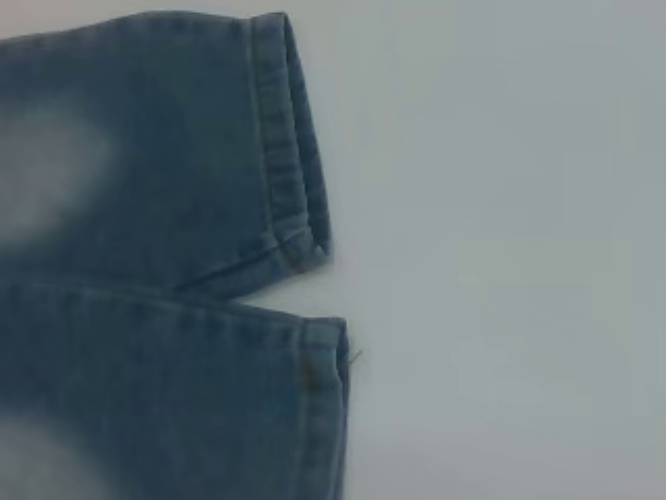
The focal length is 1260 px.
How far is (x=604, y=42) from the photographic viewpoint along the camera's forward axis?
637mm

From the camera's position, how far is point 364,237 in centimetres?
57.7

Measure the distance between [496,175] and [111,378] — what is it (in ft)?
0.650

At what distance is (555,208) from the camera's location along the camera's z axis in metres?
0.570

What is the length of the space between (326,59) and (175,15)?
0.088 metres

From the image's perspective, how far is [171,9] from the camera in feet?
2.313

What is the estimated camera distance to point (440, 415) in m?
0.509

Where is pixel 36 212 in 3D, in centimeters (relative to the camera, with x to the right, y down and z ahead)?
(-13.7, -1.7, 60.6)

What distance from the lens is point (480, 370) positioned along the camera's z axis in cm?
52.0

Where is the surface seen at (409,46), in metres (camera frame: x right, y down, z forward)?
(0.040, -0.106, 0.656)

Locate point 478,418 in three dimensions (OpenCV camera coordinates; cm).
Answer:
(5.8, 6.8, 50.5)

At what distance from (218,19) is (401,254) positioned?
190 mm

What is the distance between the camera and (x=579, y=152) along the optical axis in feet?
1.937

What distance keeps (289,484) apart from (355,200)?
0.507 ft

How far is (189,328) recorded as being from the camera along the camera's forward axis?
54.1cm

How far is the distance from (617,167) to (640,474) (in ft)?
0.536

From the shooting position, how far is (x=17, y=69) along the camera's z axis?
0.675 m

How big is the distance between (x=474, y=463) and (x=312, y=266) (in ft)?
0.412
